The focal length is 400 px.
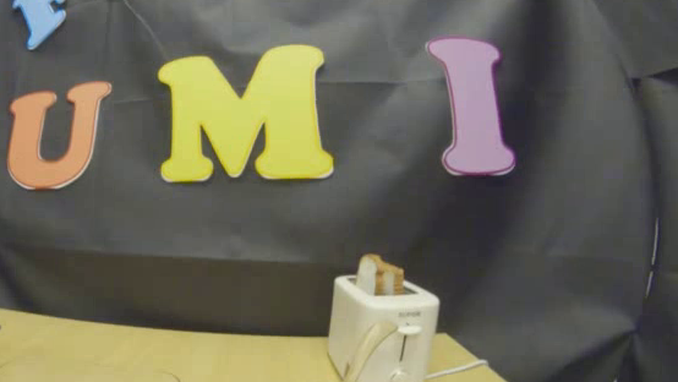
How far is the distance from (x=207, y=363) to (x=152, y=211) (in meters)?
0.391

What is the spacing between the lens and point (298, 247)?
2.560 feet

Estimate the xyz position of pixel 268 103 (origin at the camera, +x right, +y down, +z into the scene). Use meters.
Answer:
(-0.132, -0.205, 0.816)

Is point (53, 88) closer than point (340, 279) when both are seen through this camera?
No

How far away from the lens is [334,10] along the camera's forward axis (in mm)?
850

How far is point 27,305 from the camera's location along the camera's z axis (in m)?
0.768

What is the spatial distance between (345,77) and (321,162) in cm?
21.0

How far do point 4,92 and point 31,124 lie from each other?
0.200 m

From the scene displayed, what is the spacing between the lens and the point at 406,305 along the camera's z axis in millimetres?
544

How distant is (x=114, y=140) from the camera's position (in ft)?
2.690

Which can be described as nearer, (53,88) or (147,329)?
(147,329)

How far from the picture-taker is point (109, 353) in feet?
1.912

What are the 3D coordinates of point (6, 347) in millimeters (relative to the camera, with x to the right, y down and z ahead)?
(-608, 327, 512)

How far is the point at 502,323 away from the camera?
2.578ft

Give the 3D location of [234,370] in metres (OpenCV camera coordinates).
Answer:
(-0.154, 0.329, 0.583)

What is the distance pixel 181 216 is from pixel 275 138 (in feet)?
0.876

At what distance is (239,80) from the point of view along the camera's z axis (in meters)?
0.828

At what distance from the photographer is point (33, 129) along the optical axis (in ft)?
2.720

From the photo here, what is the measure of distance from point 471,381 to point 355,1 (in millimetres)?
871

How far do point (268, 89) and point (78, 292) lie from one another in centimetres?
68.8
